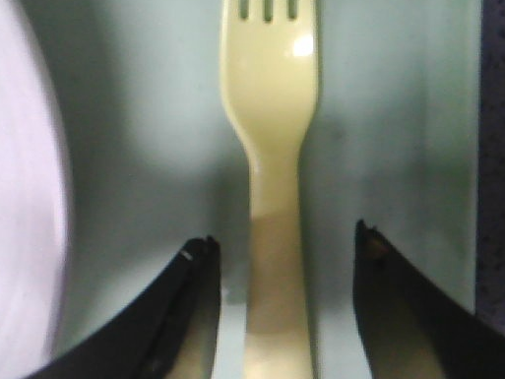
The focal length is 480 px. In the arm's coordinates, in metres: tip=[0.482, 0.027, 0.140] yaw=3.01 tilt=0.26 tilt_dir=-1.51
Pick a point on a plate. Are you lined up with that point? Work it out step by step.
Plate: pixel (15, 179)
Going straight down, the gripper lands at: (289, 254)
Offset right in the picture ≈ -0.070 m
Offset up in the picture ≈ 0.023 m
Picture right, in the arm's axes = (cos(yaw), sin(yaw)) = (cos(3.01), sin(3.01)) = (-0.991, 0.131)
Picture up, in the arm's axes = (-sin(yaw), cos(yaw)) = (-0.131, -0.991)
Move = offset right · picture right + offset up · picture up = -0.070 · (-0.991, 0.131) + 0.023 · (-0.131, -0.991) = (0.066, -0.032) m
Target = tip + move = (0.482, 0.027) + (0.066, -0.032) = (0.548, -0.005) m
Length of the move = √(0.066² + (-0.032)²) = 0.073 m
Lined up (within 0.02 m)? 0.073 ≥ 0.02, so no
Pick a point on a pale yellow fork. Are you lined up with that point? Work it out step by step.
Pale yellow fork: pixel (269, 74)
Going straight down, the gripper lands at: (289, 254)
Offset right in the picture ≈ -0.004 m
Offset up in the picture ≈ 0.048 m
Picture right, in the arm's axes = (cos(yaw), sin(yaw)) = (cos(3.01), sin(3.01)) = (-0.991, 0.131)
Picture up, in the arm's axes = (-sin(yaw), cos(yaw)) = (-0.131, -0.991)
Move = offset right · picture right + offset up · picture up = -0.004 · (-0.991, 0.131) + 0.048 · (-0.131, -0.991) = (-0.002, -0.048) m
Target = tip + move = (0.482, 0.027) + (-0.002, -0.048) = (0.480, -0.021) m
Length of the move = √((-0.002)² + (-0.048)²) = 0.048 m
Lined up (within 0.02 m)? 0.048 ≥ 0.02, so no
